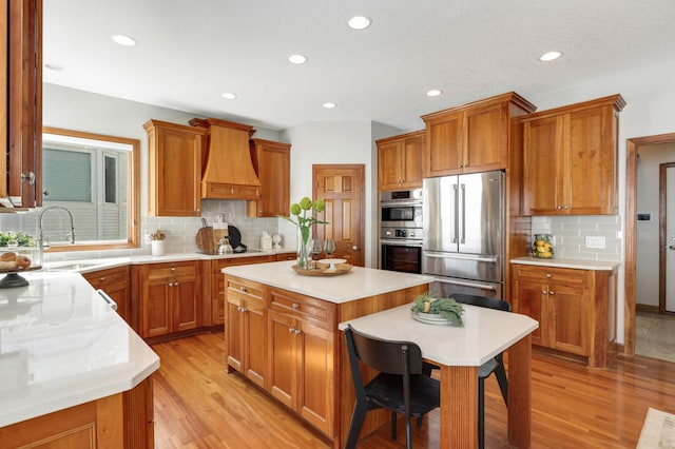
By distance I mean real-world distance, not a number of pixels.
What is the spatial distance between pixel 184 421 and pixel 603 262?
3842mm

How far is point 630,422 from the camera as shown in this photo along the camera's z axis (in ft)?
7.43

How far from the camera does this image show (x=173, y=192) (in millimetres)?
4191

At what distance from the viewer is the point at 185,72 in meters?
3.32

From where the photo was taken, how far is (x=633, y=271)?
338 cm

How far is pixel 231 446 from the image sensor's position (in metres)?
2.05

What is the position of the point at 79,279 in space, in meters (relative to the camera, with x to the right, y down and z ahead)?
(-1.83, 0.39, 2.46)

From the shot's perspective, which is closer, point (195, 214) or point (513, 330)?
point (513, 330)

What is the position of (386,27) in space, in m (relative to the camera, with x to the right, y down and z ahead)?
(0.36, -1.44, 2.55)

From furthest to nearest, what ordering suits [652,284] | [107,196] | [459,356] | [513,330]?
[652,284] → [107,196] → [513,330] → [459,356]

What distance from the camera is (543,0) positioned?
221 centimetres

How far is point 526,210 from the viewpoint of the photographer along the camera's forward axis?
377 cm

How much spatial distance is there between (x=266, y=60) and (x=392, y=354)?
2.72 metres

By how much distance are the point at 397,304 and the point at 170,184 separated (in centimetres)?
322

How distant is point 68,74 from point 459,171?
161 inches

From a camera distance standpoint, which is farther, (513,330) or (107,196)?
(107,196)

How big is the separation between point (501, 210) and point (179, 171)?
370cm

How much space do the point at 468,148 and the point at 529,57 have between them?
103cm

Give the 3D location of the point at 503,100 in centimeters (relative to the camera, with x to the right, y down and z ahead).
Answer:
(169, -126, 354)

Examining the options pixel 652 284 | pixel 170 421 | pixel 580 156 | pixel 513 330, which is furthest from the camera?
pixel 652 284

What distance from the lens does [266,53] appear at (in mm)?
2938

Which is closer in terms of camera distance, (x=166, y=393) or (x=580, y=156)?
(x=166, y=393)

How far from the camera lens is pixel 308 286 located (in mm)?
2170
